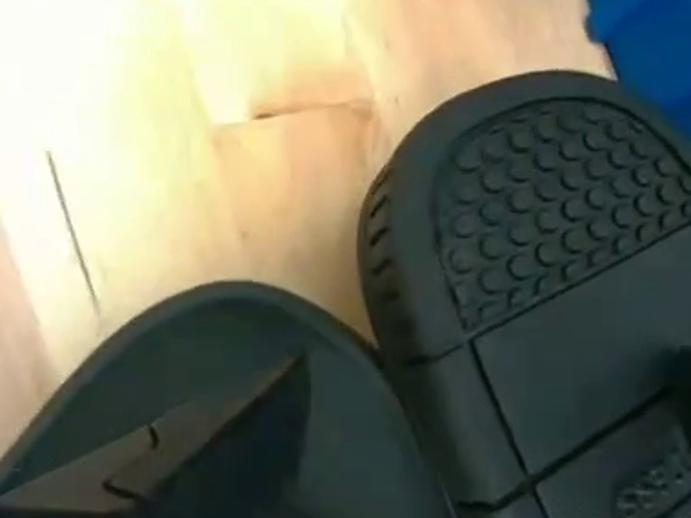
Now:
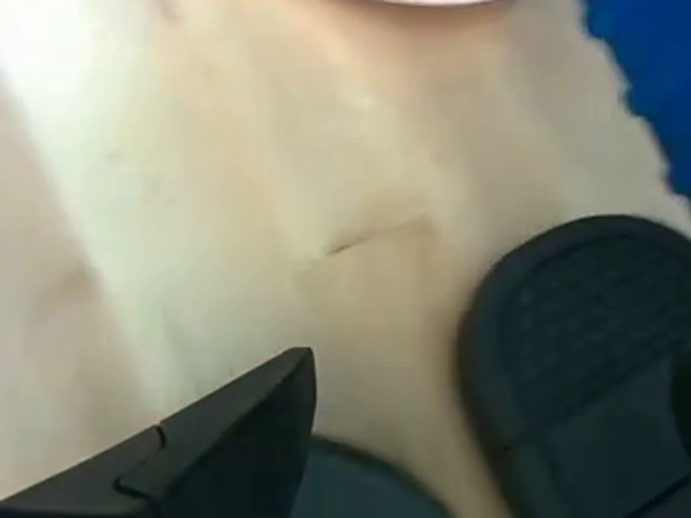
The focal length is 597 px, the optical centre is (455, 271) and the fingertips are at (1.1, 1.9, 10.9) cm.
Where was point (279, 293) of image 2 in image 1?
[187, 155]
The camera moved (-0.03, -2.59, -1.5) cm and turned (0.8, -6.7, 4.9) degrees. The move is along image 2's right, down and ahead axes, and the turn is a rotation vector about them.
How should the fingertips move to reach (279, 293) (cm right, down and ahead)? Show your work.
Same point in image 1: (187, 155)
Lens distortion: small
Corrected for the turn = (187, 155) rotated by (-0.8, 6.7, -4.9) degrees = (259, 188)
Disparity in y = 188 - 293 = -105 px
Pixels from centre = 188 - 271 = -83 px
Depth = (focal length * move down - pixels from centre * move ahead) / disparity = (597 * (-2.59) - (-83) * (-1.5)) / (-105) = (-1546.23 - 124.5) / (-105) = -1670.73 / (-105) = 15.9 cm
Right of the camera = (x - centre x) * depth / focal length = (279 - 455) * 15.9 / 597 = -4.7 cm
Down from the camera = (y - centre y) * depth / focal length = (293 - 271) * 15.9 / 597 = 0.6 cm
From the fingertips = (right, down, depth) - fingertips = (-4.7, 0.6, 15.9) - (1.1, 1.9, 10.9) = (-5.8, -1.3, 5.0) cm
Would closing now pinch that exact spot? no
